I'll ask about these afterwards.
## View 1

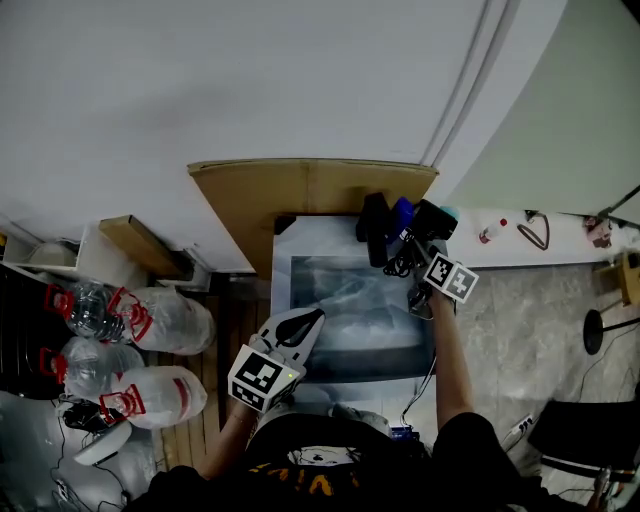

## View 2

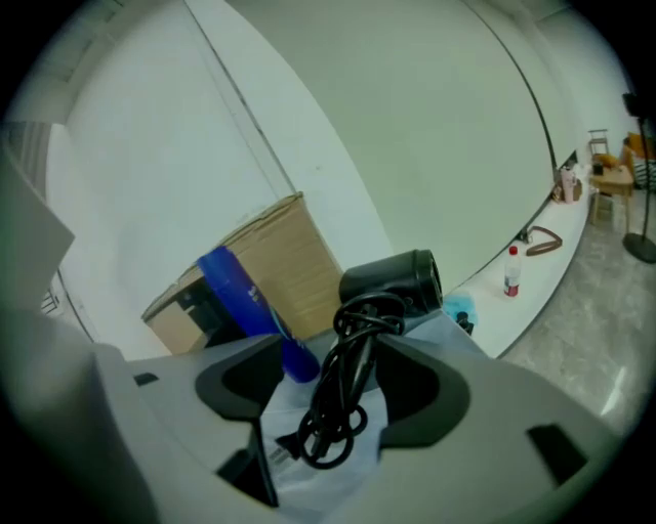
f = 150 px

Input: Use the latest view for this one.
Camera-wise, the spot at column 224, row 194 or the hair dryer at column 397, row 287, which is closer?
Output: When the spot at column 224, row 194 and the hair dryer at column 397, row 287 are compared by distance to the camera, the closer is the hair dryer at column 397, row 287.
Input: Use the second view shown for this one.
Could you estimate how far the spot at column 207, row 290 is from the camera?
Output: Relative to the camera, the spot at column 207, row 290 sits at a depth of 14.6 cm.
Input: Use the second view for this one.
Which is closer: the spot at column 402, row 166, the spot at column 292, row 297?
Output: The nearer to the camera, of the spot at column 402, row 166 and the spot at column 292, row 297, is the spot at column 292, row 297.
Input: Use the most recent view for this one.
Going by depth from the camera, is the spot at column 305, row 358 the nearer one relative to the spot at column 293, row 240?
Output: Yes.
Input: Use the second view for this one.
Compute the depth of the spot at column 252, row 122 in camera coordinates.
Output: The distance from the camera to the spot at column 252, row 122 is 18.2 cm.
